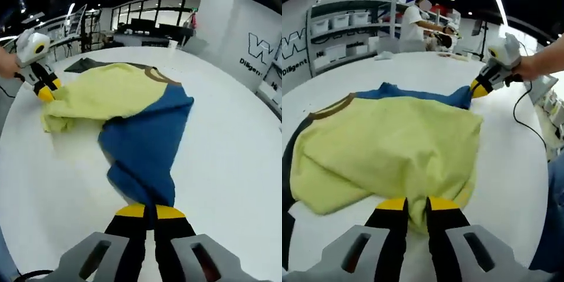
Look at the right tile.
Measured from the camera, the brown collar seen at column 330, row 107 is 24 centimeters away.
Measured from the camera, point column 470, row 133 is 17 centimeters away.
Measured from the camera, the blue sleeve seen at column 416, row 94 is 30 centimeters away.
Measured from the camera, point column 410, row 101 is 25 centimeters away.
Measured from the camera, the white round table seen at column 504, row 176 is 16 centimeters away.
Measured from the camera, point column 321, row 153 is 15 centimeters away.
